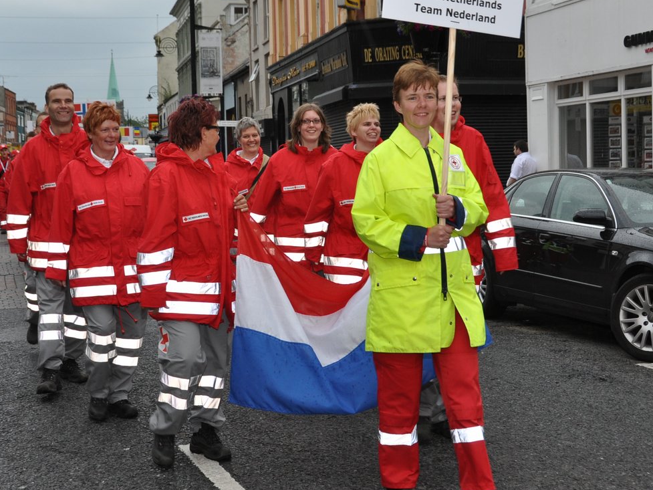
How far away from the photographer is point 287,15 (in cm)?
3348

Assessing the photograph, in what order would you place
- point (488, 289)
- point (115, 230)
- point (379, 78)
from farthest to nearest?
point (379, 78) > point (488, 289) > point (115, 230)

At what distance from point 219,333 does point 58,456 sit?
1119 millimetres

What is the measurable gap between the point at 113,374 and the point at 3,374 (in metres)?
1.55

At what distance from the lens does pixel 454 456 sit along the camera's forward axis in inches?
199

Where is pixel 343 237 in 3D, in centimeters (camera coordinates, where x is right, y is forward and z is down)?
(11, 603, -5)

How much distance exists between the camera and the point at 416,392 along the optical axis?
4.16 metres

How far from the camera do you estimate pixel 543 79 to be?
19.2 meters

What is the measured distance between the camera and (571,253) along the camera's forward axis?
8267 mm

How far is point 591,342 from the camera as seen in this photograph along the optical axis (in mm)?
8216

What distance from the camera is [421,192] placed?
4.13 metres

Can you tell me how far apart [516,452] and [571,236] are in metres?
3.69

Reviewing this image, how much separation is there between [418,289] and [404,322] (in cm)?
16

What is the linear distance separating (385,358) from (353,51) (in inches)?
873

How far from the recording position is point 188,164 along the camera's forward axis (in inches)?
196

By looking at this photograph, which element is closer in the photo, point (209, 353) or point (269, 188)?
point (209, 353)

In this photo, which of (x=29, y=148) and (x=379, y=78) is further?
(x=379, y=78)

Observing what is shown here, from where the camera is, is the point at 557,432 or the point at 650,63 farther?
the point at 650,63

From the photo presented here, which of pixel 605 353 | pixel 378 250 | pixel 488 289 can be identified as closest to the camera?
pixel 378 250

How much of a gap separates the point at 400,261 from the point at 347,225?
1858 millimetres

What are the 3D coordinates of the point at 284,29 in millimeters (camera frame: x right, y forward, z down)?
(-1612, 34492, -8268)

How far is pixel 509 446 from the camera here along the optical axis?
5.14 meters

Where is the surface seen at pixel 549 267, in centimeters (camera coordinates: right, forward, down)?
(207, 851, 21)
